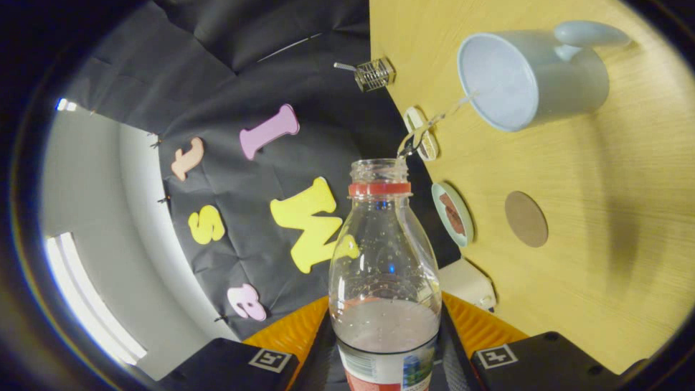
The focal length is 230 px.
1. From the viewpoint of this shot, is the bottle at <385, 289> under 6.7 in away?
yes
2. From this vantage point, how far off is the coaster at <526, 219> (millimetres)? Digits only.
266
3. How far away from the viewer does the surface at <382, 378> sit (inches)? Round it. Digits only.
3
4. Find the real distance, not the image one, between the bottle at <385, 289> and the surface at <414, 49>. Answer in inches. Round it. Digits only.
20
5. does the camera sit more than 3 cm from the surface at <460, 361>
yes
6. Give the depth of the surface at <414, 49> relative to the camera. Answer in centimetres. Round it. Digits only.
38
